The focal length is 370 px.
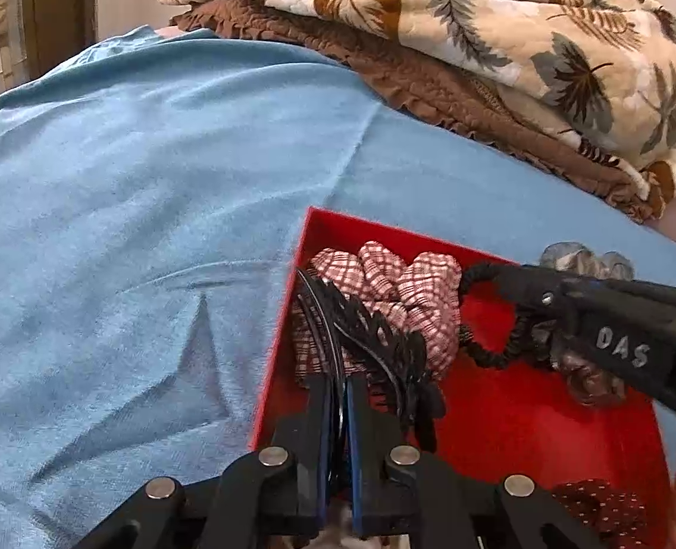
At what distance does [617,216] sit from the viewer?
0.426m

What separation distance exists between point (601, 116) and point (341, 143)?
1.168 feet

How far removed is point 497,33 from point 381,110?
0.612 feet

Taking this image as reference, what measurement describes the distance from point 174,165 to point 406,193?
7.59 inches

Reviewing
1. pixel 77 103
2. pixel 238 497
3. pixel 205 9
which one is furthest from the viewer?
pixel 205 9

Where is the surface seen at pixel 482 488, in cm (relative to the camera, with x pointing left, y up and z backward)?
(-3.2, -4.6, -6.5)

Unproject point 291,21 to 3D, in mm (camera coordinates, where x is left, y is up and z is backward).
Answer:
(70, 380, -452)

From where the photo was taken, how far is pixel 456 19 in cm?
36.3

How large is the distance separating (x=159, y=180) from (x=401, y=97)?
0.338m

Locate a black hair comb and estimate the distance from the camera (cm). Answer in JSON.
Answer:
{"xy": [373, 342], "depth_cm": 13.1}

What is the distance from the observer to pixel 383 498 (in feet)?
0.215

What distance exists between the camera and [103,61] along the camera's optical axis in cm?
33.8

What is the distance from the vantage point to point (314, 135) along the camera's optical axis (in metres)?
0.340

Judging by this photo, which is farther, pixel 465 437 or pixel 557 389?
pixel 557 389

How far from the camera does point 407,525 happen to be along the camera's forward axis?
6.1 cm

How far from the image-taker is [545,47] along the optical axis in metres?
0.338

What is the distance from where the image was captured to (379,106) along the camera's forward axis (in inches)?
16.74
